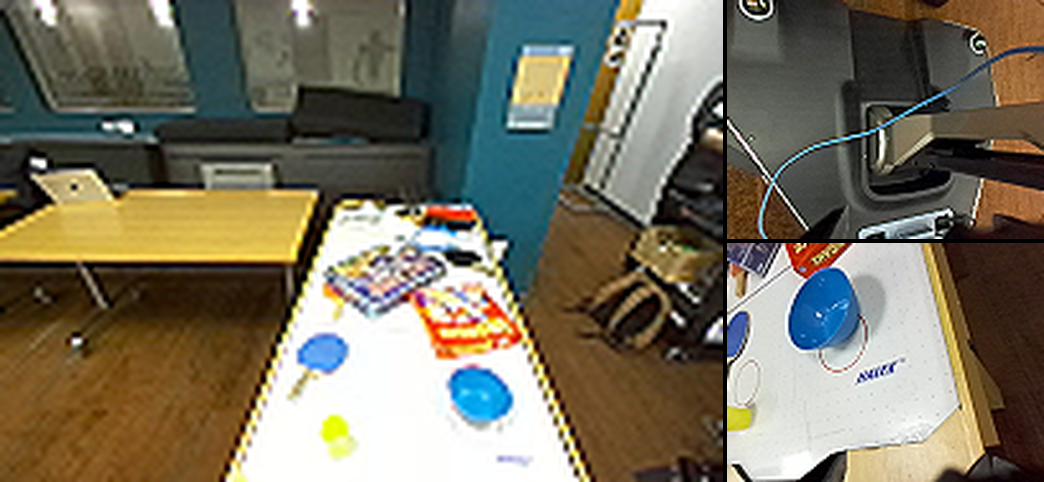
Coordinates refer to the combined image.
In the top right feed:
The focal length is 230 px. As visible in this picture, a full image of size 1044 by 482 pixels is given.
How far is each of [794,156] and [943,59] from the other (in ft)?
1.37

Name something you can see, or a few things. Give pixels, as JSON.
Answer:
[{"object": "blue cable", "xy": [859, 136]}]

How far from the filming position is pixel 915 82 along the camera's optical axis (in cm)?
56.4

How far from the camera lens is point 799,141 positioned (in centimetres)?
39.2

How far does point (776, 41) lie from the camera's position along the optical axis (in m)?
0.41

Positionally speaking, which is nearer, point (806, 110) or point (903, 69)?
point (806, 110)

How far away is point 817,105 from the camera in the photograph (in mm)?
418

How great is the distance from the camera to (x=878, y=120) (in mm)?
378

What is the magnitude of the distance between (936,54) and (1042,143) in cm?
43.2

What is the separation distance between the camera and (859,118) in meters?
0.43

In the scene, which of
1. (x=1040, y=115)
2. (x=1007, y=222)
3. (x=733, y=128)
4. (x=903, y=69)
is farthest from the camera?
(x=903, y=69)

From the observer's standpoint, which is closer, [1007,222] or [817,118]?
[1007,222]

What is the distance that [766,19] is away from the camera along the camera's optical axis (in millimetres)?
407

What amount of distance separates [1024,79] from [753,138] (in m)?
1.29

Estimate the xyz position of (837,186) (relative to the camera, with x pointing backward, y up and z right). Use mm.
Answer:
(-406, -119, -86)

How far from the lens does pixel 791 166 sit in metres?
0.38

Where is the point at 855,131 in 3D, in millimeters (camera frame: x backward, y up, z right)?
(-426, -21, -57)

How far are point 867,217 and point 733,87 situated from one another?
0.32m
